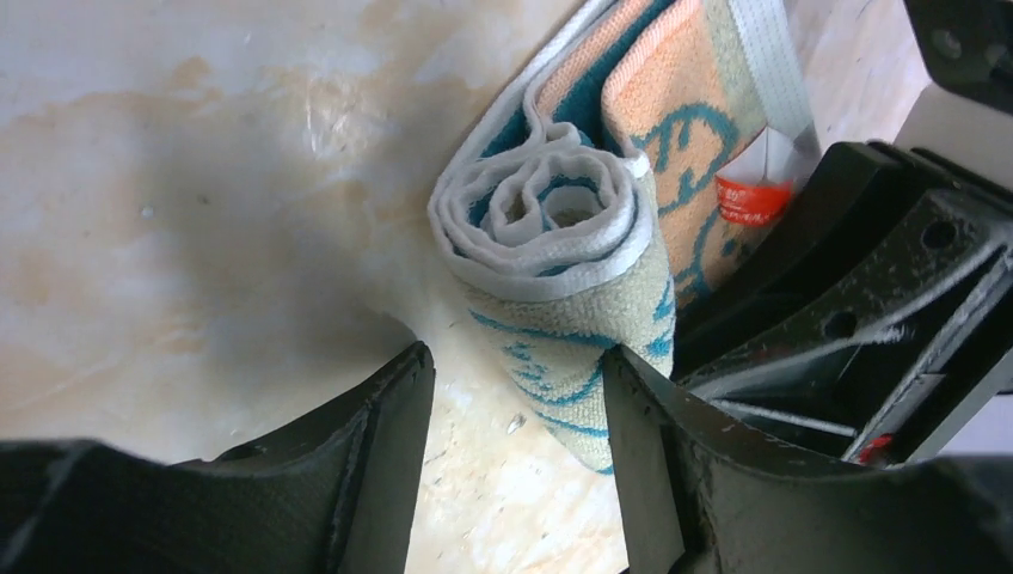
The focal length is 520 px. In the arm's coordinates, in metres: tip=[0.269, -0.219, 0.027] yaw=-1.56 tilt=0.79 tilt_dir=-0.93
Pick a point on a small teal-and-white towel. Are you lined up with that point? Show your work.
Small teal-and-white towel: at (542, 209)
Going straight down, the gripper lands at: (515, 354)
Offset right in the picture ≈ -0.002 m
Offset up in the picture ≈ 0.046 m
Picture right, in the arm's axes = (cos(yaw), sin(yaw)) = (cos(-1.56), sin(-1.56)) = (0.011, -1.000)
Picture up, in the arm's axes = (-sin(yaw), cos(yaw)) = (1.000, 0.011)
Move = offset right · picture right + offset up · picture up = -0.002 · (0.011, -1.000) + 0.046 · (1.000, 0.011) = (0.046, 0.003) m
New position = tip + move = (0.269, -0.219) + (0.046, 0.003) = (0.315, -0.216) m
Distance to move = √(0.046² + 0.003²) = 0.046 m
Lined up (within 0.02 m)? 0.046 ≥ 0.02, so no
